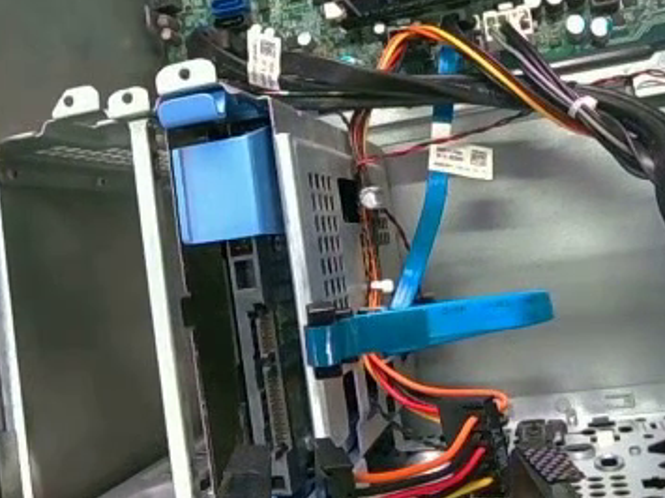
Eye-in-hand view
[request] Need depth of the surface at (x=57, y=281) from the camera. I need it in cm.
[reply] 25.7 cm
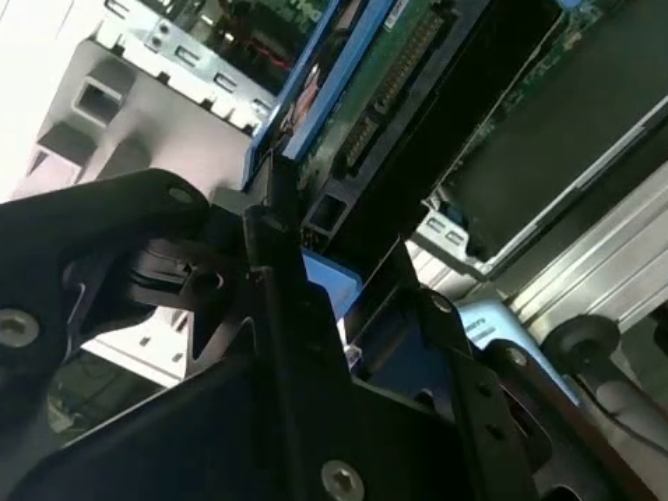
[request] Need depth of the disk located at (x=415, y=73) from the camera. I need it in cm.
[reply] 12.4 cm
